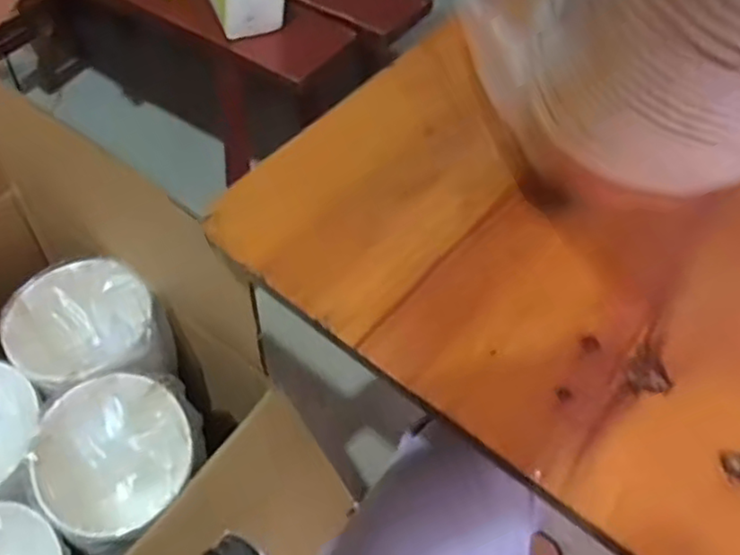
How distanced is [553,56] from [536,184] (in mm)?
103

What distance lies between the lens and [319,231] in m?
0.510

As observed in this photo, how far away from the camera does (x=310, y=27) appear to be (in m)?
1.001

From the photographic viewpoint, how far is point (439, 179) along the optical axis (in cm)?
54.4

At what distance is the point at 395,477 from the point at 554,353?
194 mm

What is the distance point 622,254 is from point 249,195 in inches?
11.19

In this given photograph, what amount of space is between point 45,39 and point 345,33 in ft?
2.864

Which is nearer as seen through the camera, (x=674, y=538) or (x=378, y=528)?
(x=674, y=538)

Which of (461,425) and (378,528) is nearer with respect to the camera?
(461,425)

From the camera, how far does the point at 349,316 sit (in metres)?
0.463

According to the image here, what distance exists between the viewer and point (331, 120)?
582 mm

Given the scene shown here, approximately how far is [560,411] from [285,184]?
267 mm

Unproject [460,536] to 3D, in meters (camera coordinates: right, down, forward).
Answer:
(0.067, 0.201, 0.534)

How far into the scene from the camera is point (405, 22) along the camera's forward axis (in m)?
1.157

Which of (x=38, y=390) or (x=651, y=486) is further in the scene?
(x=38, y=390)

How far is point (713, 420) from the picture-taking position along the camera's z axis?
443 mm

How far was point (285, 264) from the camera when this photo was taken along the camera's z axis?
48.3cm

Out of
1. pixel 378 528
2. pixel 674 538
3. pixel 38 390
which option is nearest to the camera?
pixel 674 538

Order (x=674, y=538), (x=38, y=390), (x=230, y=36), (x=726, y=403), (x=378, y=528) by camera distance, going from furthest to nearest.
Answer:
(x=230, y=36), (x=38, y=390), (x=378, y=528), (x=726, y=403), (x=674, y=538)

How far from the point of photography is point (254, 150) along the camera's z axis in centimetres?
102.4

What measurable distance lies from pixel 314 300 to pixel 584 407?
18.7 cm

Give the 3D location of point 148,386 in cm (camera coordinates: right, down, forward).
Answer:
(-23.7, 11.7, 67.1)

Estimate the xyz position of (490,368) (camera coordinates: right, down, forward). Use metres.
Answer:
(0.076, 0.059, 0.444)
